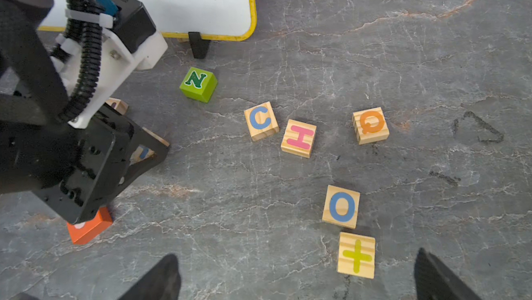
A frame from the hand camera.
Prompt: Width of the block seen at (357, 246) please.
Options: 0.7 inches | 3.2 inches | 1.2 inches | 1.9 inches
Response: 1.2 inches

